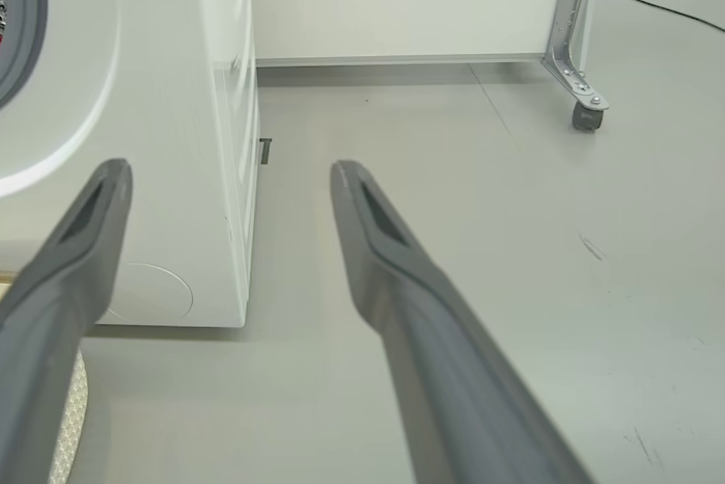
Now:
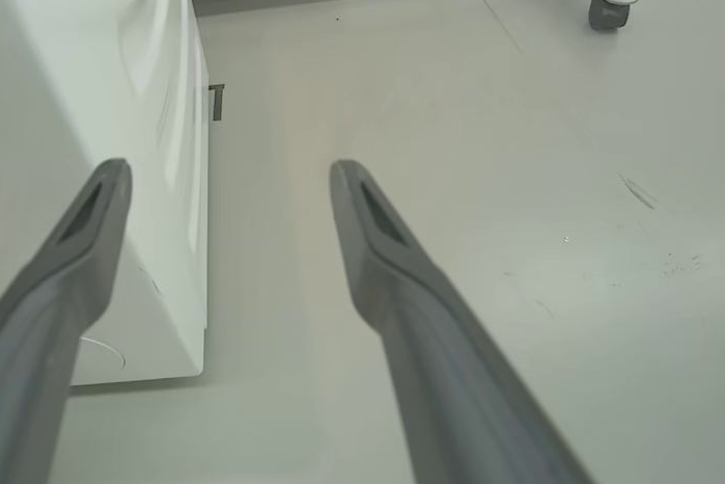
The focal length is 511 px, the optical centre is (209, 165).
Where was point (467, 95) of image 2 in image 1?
[468, 166]
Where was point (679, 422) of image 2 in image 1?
[603, 405]
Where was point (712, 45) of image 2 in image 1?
[672, 150]
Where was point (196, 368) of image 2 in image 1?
[241, 323]
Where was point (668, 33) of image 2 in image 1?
[637, 138]
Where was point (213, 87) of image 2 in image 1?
[263, 140]
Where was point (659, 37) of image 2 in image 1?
[629, 140]
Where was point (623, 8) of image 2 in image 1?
[598, 113]
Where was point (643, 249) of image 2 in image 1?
[592, 288]
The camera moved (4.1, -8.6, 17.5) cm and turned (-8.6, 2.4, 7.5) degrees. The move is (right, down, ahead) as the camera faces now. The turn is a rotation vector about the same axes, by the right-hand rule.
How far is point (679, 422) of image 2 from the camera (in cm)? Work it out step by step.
Match in image 1: (603, 405)
Lens distortion: too large to triangulate
Estimated depth ≈ 37.6 cm
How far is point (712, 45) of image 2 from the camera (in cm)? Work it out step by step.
Match in image 1: (672, 150)
Lens distortion: too large to triangulate
Estimated depth ≈ 65.8 cm
